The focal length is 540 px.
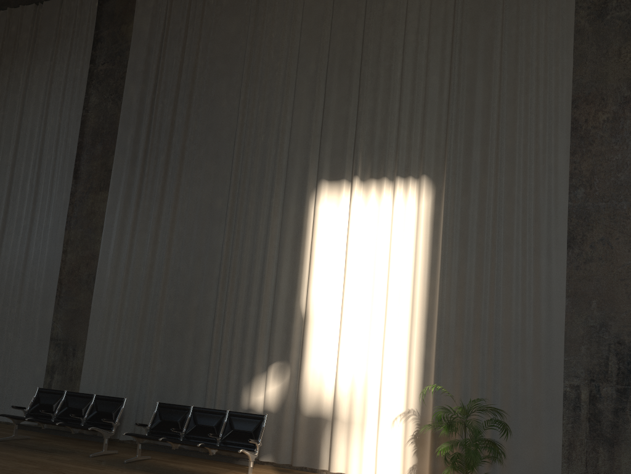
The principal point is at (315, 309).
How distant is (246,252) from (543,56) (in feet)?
16.9

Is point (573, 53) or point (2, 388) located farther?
point (2, 388)

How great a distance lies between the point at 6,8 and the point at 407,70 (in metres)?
9.56

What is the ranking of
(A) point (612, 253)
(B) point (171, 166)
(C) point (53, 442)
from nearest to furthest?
1. (A) point (612, 253)
2. (C) point (53, 442)
3. (B) point (171, 166)

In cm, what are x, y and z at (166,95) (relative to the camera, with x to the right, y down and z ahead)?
(-272, -389, 985)

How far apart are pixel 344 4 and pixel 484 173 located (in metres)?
3.78

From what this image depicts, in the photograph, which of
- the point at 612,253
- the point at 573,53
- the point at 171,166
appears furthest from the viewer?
the point at 171,166

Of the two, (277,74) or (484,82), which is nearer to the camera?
(484,82)

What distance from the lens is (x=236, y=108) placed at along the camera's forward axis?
9248 millimetres

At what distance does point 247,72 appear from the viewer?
9.23 m

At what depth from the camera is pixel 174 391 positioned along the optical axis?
886 centimetres

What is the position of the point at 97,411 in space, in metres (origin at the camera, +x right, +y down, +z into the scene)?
(-3.37, 1.57, 8.37)

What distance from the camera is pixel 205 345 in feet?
28.9

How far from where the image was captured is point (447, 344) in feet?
24.4

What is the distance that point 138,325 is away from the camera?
363 inches

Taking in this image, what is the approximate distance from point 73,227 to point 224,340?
4177 millimetres

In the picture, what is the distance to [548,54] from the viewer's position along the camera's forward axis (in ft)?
24.6

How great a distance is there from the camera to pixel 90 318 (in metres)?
9.67

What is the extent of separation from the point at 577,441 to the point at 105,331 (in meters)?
7.62

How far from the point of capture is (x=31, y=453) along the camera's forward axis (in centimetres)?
756

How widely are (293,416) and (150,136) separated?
18.5 feet

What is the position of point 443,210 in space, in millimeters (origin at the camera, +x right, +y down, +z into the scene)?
(1817, -1415, 7657)

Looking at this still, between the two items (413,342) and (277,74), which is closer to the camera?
(413,342)
